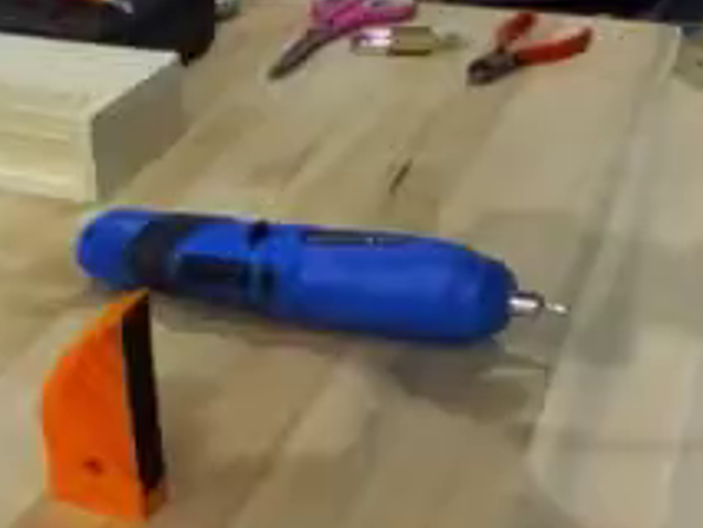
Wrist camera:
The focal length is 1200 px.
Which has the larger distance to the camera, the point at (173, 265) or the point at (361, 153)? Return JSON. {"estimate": "point at (361, 153)"}
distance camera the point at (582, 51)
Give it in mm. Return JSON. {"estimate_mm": 895}
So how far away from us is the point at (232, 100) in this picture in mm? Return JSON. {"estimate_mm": 815}
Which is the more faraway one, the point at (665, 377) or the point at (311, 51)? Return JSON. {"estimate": "point at (311, 51)"}
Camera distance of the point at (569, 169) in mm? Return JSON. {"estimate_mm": 708}
